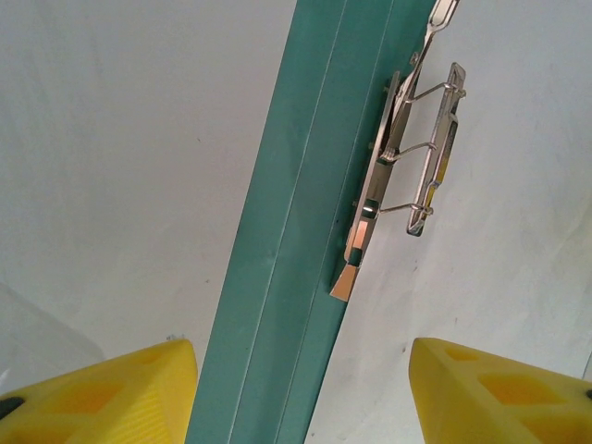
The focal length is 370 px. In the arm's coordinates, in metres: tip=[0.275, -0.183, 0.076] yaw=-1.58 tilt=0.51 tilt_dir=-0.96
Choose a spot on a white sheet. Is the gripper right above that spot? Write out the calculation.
White sheet: pixel (494, 279)
Where the gripper would land: (241, 289)
Error right in the picture ~ 0.142 m
Error up in the picture ~ -0.016 m (as if seen from straight overhead; perspective puts the point's pixel above the landing spot)
Picture right, in the arm's axes = (cos(yaw), sin(yaw)) = (cos(-1.58), sin(-1.58)) = (-0.009, -1.000)
Picture up, in the arm's axes = (-sin(yaw), cos(yaw)) = (1.000, -0.009)
Move = error right * picture right + error up * picture up = 0.142 * (-0.009, -1.000) + (-0.016) * (1.000, -0.009) = (-0.017, -0.142) m
Goal = tip + move = (0.275, -0.183) + (-0.017, -0.142) = (0.258, -0.325) m
Length of the move = sqrt((-0.017)**2 + (-0.142)**2) = 0.143 m
Lined up (within 0.02 m)? 0.143 >= 0.02, so no
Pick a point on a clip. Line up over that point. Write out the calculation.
Clip: pixel (387, 152)
Where the gripper would land: (241, 289)
Error right in the picture ~ 0.060 m
Error up in the picture ~ 0.054 m
Picture right, in the arm's axes = (cos(yaw), sin(yaw)) = (cos(-1.58), sin(-1.58)) = (-0.009, -1.000)
Picture up, in the arm's axes = (-sin(yaw), cos(yaw)) = (1.000, -0.009)
Move = error right * picture right + error up * picture up = 0.060 * (-0.009, -1.000) + 0.054 * (1.000, -0.009) = (0.053, -0.060) m
Goal = tip + move = (0.275, -0.183) + (0.053, -0.060) = (0.328, -0.243) m
Length of the move = sqrt(0.053**2 + (-0.060)**2) = 0.080 m
Lined up to begin with (within 0.02 m)? 0.080 >= 0.02, so no
